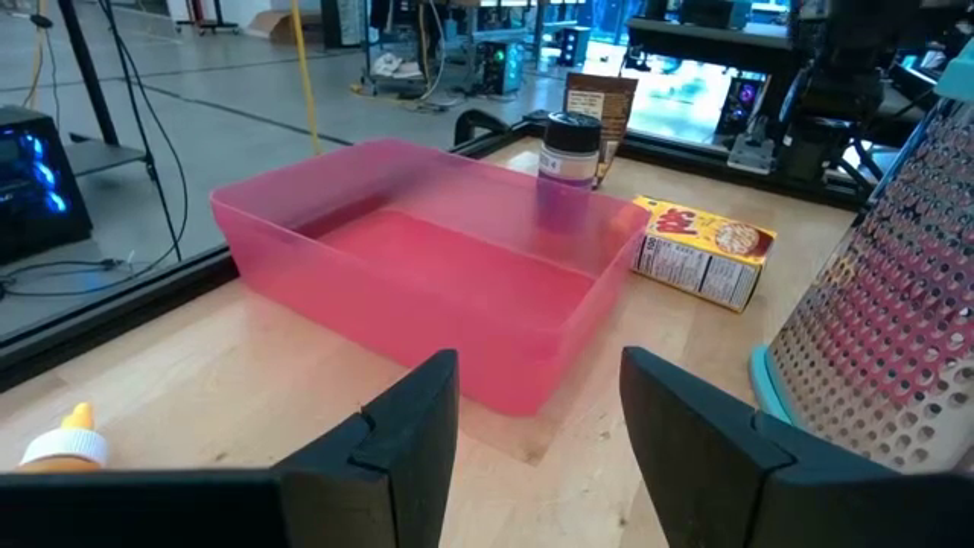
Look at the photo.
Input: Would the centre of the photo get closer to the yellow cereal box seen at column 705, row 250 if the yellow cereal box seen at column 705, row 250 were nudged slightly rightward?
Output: no
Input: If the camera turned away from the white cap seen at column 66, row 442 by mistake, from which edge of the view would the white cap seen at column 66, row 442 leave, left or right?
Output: left
